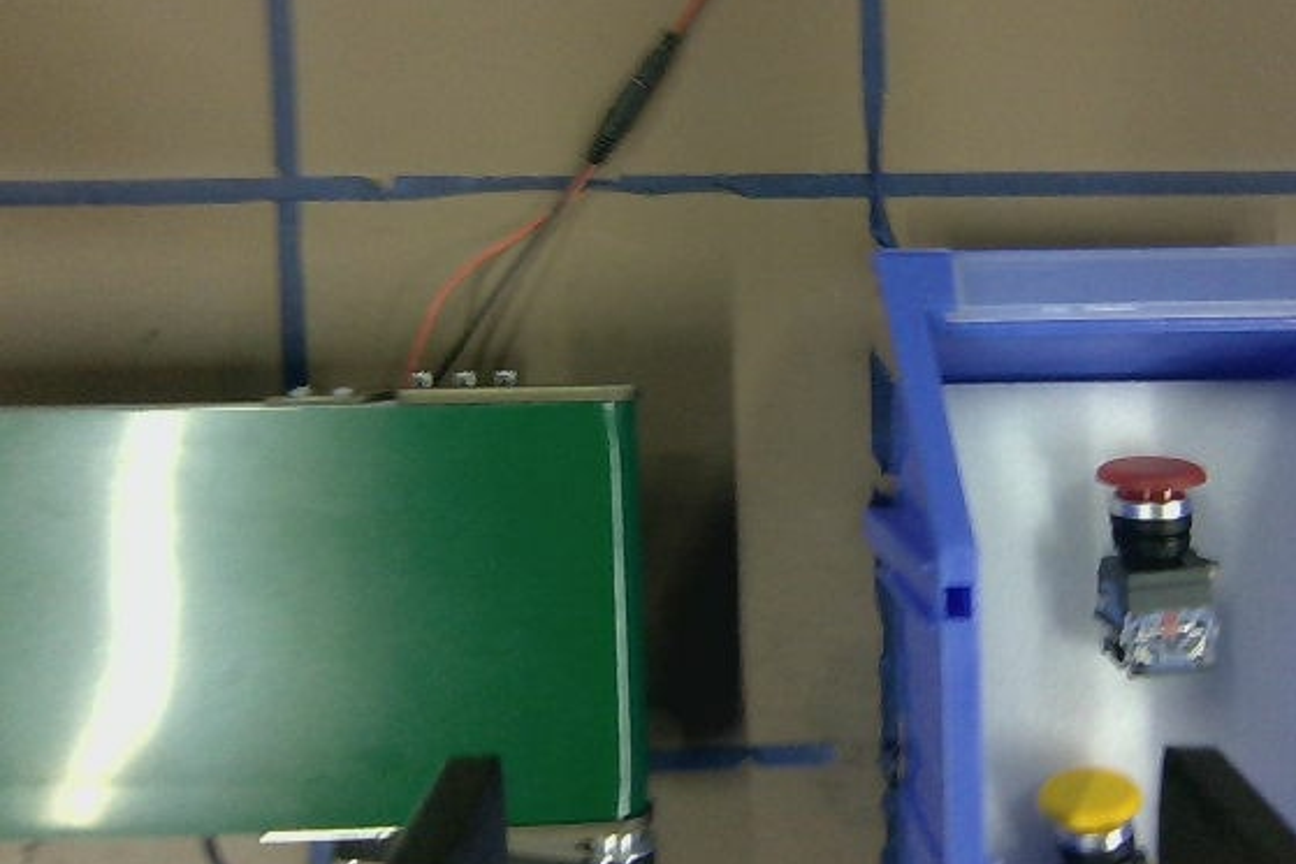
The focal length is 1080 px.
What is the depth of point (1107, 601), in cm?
41.3
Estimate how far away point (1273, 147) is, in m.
0.450
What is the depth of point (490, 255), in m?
0.436
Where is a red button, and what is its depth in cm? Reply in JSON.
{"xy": [1146, 476], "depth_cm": 39.6}
